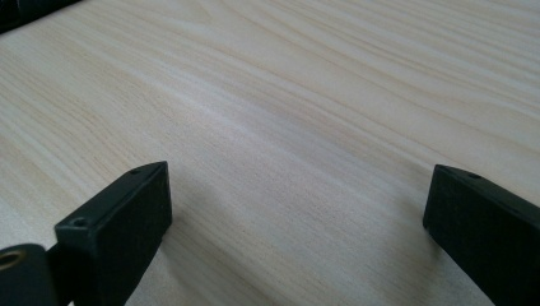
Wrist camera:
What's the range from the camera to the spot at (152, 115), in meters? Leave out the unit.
0.120
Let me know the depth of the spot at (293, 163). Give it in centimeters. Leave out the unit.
11.0
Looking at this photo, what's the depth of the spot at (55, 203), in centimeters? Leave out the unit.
10.1
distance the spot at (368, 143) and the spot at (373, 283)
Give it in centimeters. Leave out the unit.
5.3
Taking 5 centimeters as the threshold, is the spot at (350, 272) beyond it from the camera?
Yes.
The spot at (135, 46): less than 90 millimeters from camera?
No.
